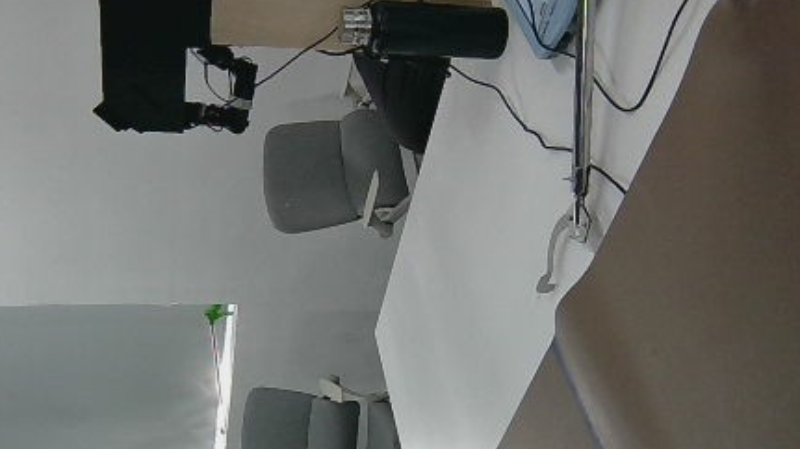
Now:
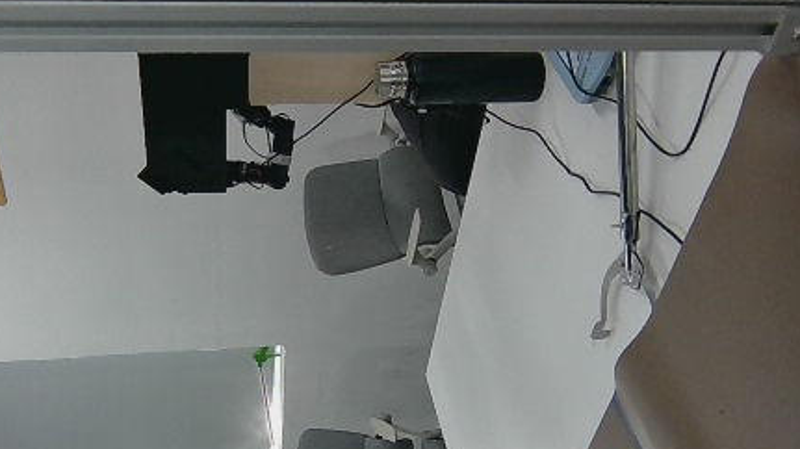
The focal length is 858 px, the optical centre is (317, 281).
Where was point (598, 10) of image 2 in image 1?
out of view
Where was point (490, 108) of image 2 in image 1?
[453, 63]
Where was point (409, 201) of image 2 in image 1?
[368, 163]
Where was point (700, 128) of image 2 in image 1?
[653, 85]
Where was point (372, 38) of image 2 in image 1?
out of view
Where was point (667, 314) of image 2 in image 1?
[607, 261]
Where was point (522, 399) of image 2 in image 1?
[467, 354]
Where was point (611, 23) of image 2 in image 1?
out of view
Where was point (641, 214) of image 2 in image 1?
[591, 169]
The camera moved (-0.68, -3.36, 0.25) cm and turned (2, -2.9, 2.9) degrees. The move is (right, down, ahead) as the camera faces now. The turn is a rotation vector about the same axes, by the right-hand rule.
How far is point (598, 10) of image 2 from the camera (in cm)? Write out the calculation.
In image 1: out of view, so can't triangulate
Estimated depth ≈ 48.7 cm
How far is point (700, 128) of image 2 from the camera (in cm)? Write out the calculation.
In image 1: (653, 85)
Lens distortion: small
Without the rotation = (653, 85) rotated by (-2, 2.9, -2.9) degrees = (691, 94)
Disparity in y = 94 − 128 = -34 px
Pixels from centre = 94 − 281 = -187 px
Depth = (focal length × move down − pixels from centre × move ahead) / disparity = (858 × (-3.36) − (-187) × 0.25) / (-34) = (-2882.88 − (-46.75)) / (-34) = -2836.13 / (-34) = 83.4 cm
